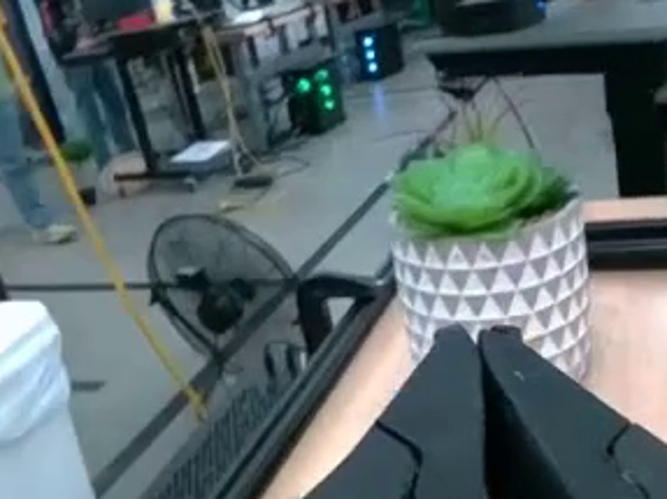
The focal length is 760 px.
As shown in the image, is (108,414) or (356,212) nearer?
(108,414)

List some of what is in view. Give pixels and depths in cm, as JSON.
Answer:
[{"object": "potted plant", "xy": [491, 249], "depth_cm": 44.5}]

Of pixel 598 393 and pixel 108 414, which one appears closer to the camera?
pixel 598 393

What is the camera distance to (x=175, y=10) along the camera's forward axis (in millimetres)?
3783

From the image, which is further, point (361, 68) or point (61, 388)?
point (361, 68)

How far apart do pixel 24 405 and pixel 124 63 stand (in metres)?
2.827

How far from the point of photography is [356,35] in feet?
16.208

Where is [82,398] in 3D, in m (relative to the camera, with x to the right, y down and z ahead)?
(-0.759, 0.452, 2.387)

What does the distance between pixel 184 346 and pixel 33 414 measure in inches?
44.67

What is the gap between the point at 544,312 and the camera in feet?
1.518

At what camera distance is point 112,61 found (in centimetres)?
386.0

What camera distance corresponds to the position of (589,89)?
3.492 feet

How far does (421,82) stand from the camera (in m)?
5.110

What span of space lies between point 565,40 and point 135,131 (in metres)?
3.263

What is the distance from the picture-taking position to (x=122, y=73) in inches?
152.39

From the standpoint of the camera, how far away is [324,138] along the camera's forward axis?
14.828ft

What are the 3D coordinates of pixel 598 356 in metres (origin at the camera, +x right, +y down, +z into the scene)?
(0.190, 0.076, 0.527)

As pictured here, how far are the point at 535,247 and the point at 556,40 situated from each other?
659 millimetres
